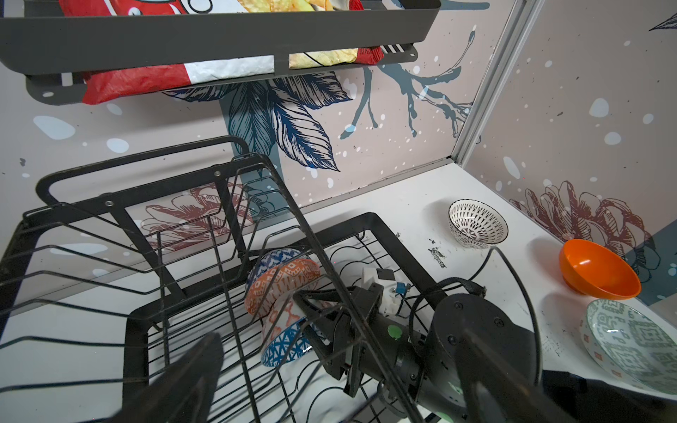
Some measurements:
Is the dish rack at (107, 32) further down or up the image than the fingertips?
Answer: up
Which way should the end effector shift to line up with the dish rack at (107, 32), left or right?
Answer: left
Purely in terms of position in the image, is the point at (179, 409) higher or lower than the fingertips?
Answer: lower
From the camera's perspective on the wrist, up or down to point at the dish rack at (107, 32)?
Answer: up
